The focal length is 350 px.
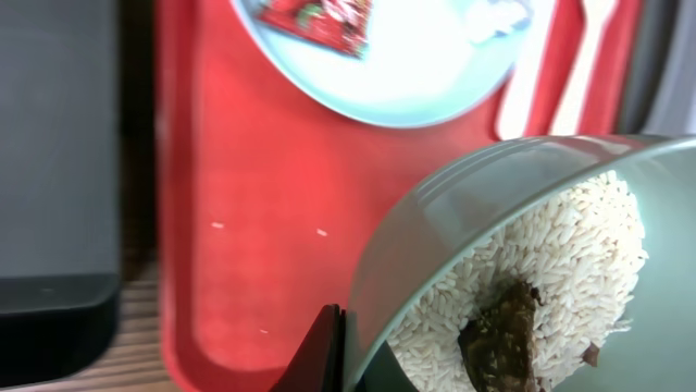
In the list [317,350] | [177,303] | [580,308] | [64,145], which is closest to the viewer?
[317,350]

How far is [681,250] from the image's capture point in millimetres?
103

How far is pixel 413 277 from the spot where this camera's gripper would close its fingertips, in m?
0.04

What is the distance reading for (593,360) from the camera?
0.11m

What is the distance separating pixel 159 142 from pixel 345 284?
13.0 centimetres

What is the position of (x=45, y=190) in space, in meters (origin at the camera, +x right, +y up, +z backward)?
(-0.134, 0.003, -0.154)

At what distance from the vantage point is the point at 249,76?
17.5 centimetres

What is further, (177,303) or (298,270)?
(298,270)

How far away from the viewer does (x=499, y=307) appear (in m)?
0.10

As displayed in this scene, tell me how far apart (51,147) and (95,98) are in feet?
0.09

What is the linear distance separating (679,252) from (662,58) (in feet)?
0.73

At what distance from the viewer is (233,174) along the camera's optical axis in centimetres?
18.1

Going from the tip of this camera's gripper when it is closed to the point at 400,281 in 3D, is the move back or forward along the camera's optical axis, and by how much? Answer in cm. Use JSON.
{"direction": "back", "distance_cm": 2.8}

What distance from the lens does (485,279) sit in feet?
0.33

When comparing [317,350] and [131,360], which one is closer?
[317,350]

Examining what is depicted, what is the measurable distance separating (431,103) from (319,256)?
4.36 inches

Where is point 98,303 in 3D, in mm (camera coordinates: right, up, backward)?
(-122, -51, -170)

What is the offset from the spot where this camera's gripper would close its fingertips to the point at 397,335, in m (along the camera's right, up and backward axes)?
(0.015, -0.005, -0.003)

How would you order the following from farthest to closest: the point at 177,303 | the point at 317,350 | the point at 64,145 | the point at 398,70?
the point at 398,70 → the point at 177,303 → the point at 64,145 → the point at 317,350

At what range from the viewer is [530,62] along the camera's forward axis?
22.7 centimetres

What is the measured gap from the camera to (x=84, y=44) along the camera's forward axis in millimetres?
148

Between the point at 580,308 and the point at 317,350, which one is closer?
the point at 317,350

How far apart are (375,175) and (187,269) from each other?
11.5cm

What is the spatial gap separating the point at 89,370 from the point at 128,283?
0.05 meters

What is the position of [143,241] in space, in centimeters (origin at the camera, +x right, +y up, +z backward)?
(-10.1, -2.2, -17.3)

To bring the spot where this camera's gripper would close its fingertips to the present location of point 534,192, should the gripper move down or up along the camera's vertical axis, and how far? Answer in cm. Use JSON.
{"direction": "up", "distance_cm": 3.5}

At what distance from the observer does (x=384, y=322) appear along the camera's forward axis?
0.06 m
